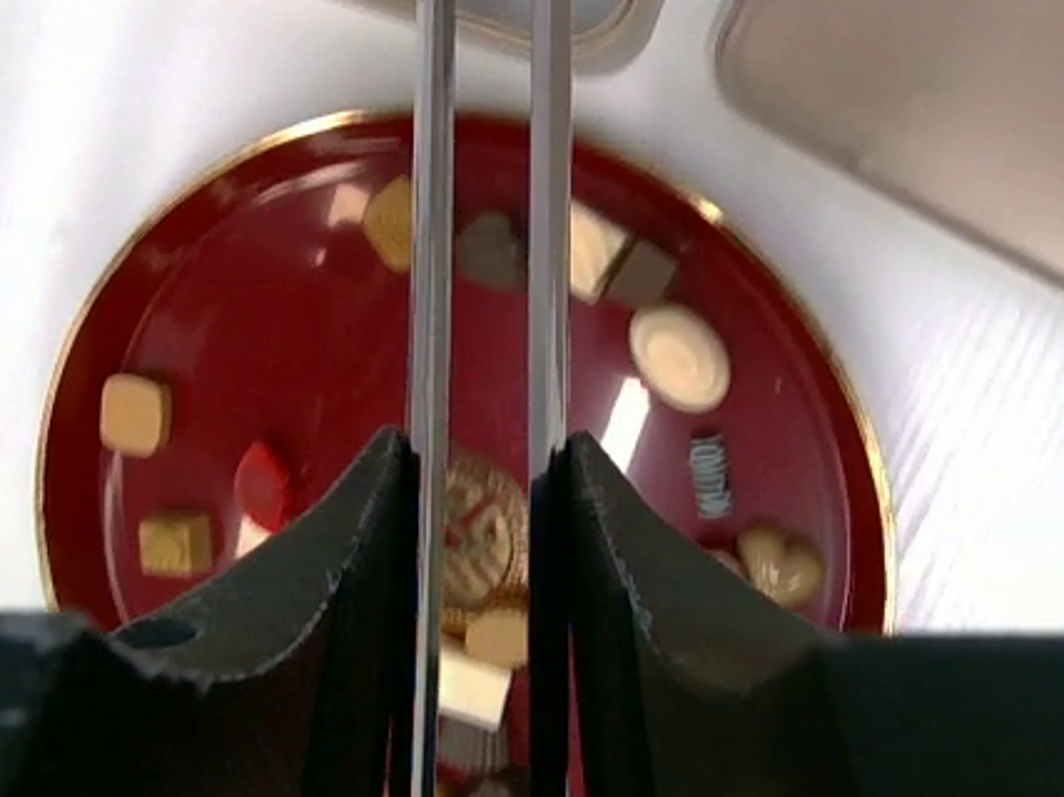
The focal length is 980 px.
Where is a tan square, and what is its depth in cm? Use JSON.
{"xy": [133, 397], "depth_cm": 35.8}
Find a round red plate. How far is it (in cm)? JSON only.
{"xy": [255, 297], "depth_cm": 35.2}
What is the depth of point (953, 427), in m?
0.310
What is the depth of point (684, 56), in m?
0.314
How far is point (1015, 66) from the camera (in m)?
0.293
